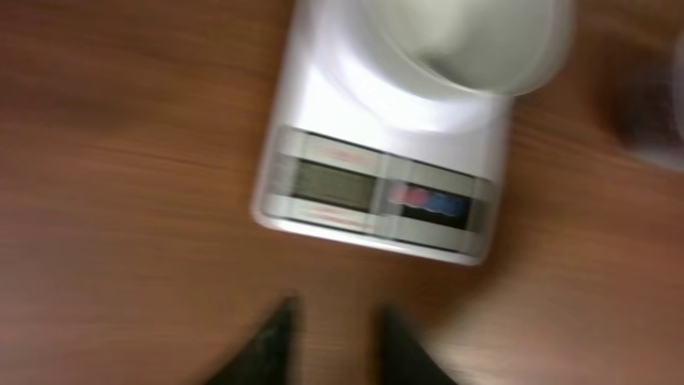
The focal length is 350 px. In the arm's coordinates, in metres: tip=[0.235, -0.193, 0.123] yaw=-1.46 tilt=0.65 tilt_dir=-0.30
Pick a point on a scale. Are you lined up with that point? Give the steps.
Scale: at (381, 180)
Going straight down, the gripper lands at: (281, 271)
Error right in the picture ~ 0.060 m
Error up in the picture ~ 0.060 m
Picture right, in the arm's axes = (cos(yaw), sin(yaw)) = (cos(-1.46), sin(-1.46)) = (0.111, -0.994)
Picture up, in the arm's axes = (-sin(yaw), cos(yaw)) = (0.994, 0.111)
Move = error right * picture right + error up * picture up = 0.060 * (0.111, -0.994) + 0.060 * (0.994, 0.111) = (0.066, -0.053) m
Goal = tip + move = (0.235, -0.193) + (0.066, -0.053) = (0.301, -0.246) m
Length of the move = sqrt(0.066**2 + (-0.053)**2) = 0.085 m
Lined up (within 0.02 m)? 0.085 >= 0.02, so no
